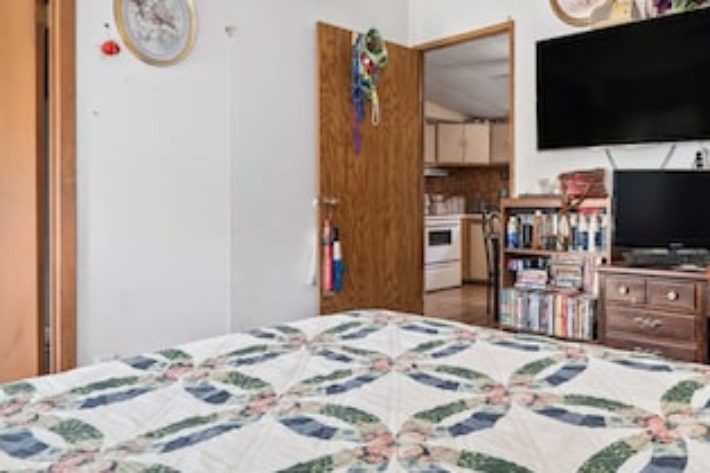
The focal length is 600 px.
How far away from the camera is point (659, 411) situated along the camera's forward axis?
1025mm

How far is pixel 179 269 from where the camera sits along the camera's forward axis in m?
3.50

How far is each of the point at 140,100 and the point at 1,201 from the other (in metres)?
0.76

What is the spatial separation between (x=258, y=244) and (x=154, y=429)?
2.52 m

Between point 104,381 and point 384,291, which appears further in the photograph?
point 384,291

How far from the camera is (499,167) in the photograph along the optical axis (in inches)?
280

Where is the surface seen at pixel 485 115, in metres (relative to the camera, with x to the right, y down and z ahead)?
(1.66, -1.51, 7.18)

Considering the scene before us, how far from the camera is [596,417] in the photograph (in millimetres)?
1031

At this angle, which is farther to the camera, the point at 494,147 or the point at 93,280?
the point at 494,147

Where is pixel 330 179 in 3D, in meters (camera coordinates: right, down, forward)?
(-0.11, -0.36, 3.80)

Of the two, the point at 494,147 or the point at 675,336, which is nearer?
the point at 675,336

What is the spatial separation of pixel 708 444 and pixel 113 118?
123 inches

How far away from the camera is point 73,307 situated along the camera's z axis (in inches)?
127

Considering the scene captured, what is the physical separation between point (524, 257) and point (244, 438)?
2.41 meters

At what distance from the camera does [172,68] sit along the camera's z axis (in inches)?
136

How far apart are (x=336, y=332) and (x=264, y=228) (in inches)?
77.6

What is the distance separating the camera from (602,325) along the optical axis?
8.41 feet

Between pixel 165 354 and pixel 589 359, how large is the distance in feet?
3.54

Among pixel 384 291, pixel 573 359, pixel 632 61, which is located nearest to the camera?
pixel 573 359

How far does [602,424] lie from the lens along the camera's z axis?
100 cm

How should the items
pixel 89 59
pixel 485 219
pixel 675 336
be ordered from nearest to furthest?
pixel 675 336, pixel 89 59, pixel 485 219

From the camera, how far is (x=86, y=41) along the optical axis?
10.6 ft

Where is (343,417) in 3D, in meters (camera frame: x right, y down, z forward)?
(0.00, 0.33, 1.15)
